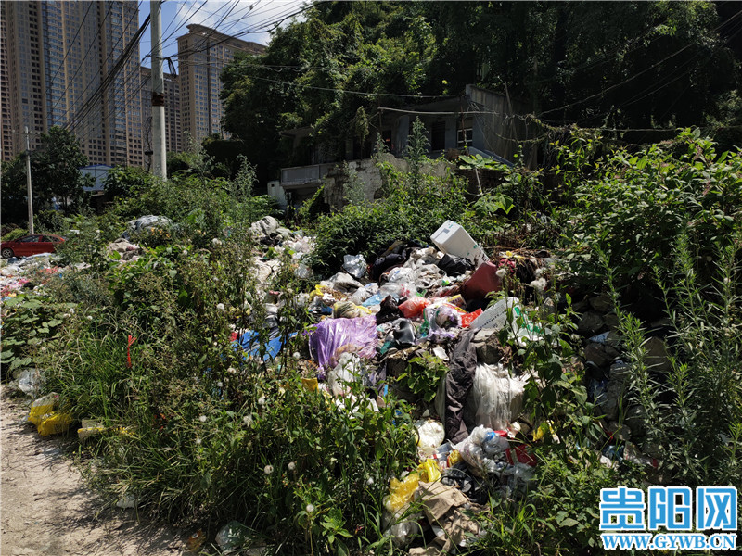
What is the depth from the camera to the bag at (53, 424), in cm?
387.0
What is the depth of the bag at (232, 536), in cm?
246.0
